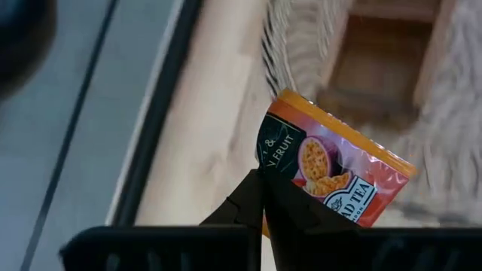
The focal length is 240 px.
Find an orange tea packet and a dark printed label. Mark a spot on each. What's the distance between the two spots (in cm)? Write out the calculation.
Orange tea packet: at (342, 168), depth ≈ 10.6 cm
Dark printed label: at (282, 136), depth ≈ 10.6 cm
Offset in the image plane ≈ 3.0 cm
Depth offset = 10.6 − 10.6 = 0.0 cm
Total distance = √(offset in the image plane² + depth offset²) = √(3.0² + 0.0²) = 3.0 cm
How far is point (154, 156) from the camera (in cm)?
30.7
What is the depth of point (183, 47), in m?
0.311
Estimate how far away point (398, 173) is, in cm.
10.5
